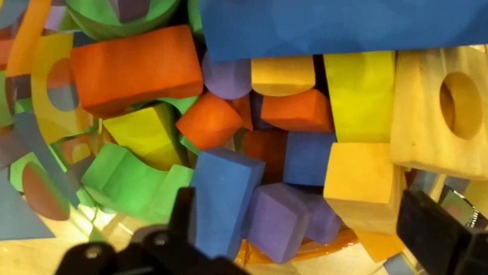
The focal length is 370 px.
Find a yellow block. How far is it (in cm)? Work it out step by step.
Pixel: (283, 76)
Endpoints: (251, 78), (315, 74)
Size in pixels = √((315 − 251)² + (78 − 74)²) = 64 px
True size ≈ 3.8 cm
Depth = focal length × true size ÷ size in pixels = 370 × 3.8 ÷ 64 = 22.0 cm
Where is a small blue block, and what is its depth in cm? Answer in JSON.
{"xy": [307, 145], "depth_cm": 26.2}
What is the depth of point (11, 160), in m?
0.187
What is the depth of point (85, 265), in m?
0.099
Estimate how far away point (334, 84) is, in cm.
22.2
